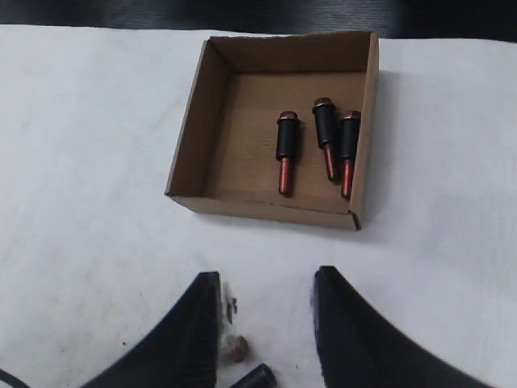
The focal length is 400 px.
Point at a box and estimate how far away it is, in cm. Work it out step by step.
Location: (198, 121)
Edges: (262, 218), (282, 36)
Size in pixels = √((282 − 262)² + (218 − 36)²) = 183 px
True size ≈ 15.5 cm
Distance = focal length × true size / size in pixels = 400 × 15.5 / 183 = 33.9 cm
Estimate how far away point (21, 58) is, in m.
0.493
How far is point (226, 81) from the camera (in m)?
0.389
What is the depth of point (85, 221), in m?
0.387
